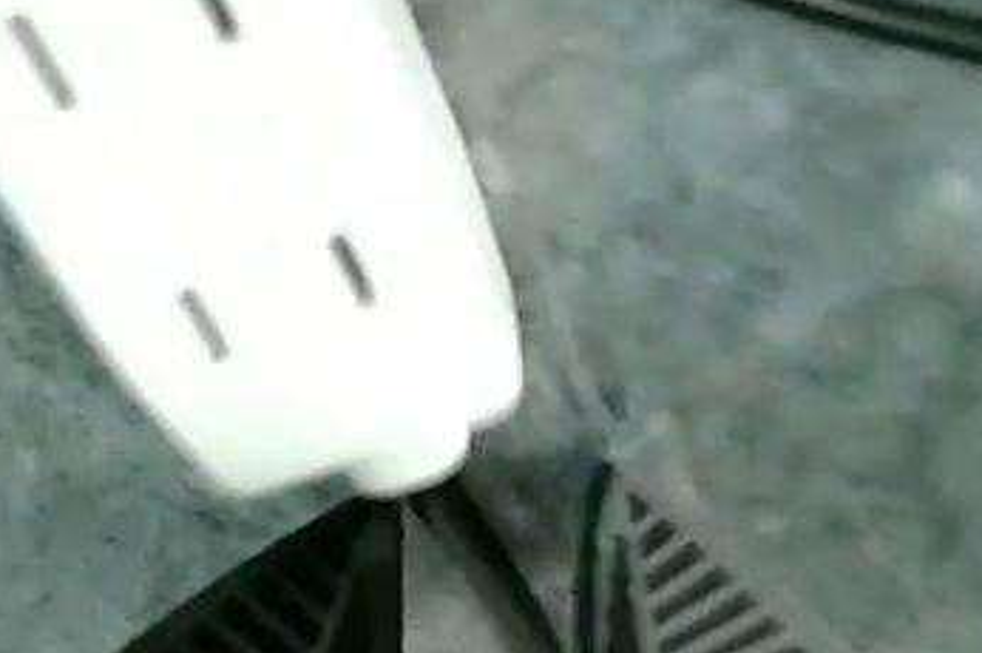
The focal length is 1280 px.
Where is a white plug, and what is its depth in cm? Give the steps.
Location: (154, 26)
Endpoints: (38, 256), (436, 81)
Size in pixels = √((436 - 38)² + (256 - 81)²) = 435 px
Real size ≈ 3.2 cm
Depth = focal length · real size / size in pixels = 1280 · 3.2 / 435 = 9.4 cm
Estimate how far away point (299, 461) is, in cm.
10.6
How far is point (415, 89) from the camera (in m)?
0.091
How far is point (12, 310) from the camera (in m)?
0.115
